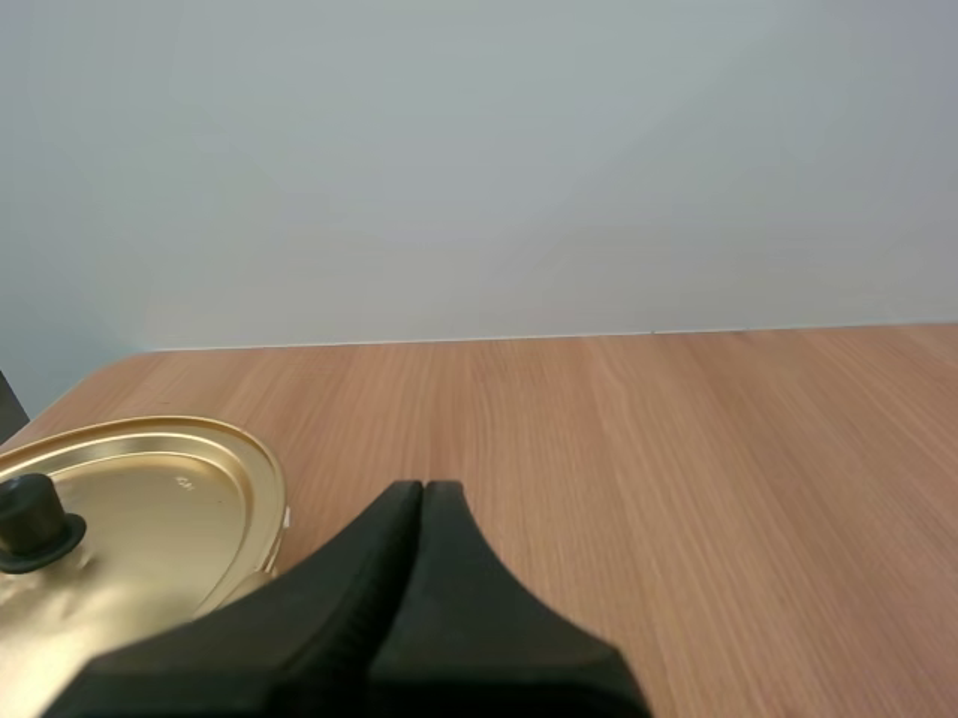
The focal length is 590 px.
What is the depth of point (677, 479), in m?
0.339
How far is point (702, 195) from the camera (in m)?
0.445
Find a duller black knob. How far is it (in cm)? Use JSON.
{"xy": [30, 519], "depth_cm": 19.9}
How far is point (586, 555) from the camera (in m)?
0.293
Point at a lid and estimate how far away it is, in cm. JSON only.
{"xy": [165, 501], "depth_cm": 24.3}
